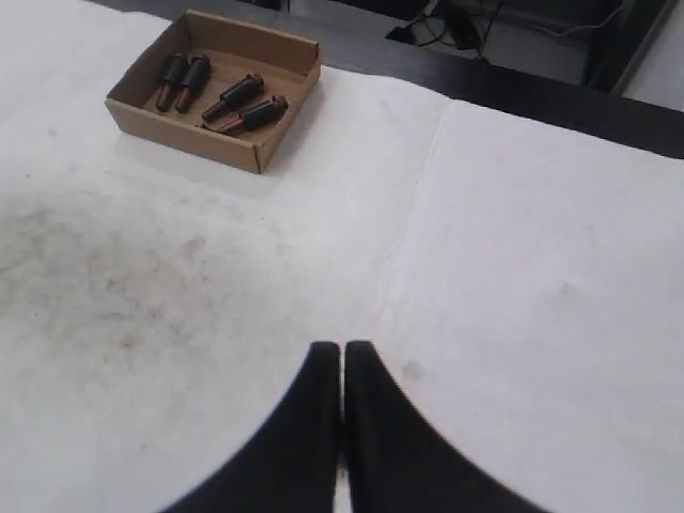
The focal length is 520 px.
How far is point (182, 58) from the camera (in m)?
0.546
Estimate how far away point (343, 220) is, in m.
0.459
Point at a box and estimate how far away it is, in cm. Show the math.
Location: (183, 138)
Opposite edges: (136, 60), (300, 112)
Size in pixels = √((300 − 136)² + (112 − 60)²) = 172 px
Physical size ≈ 16.8 cm
Distance = focal length × physical size ÷ size in pixels = 520 × 16.8 ÷ 172 = 50.8 cm
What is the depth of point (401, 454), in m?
0.073
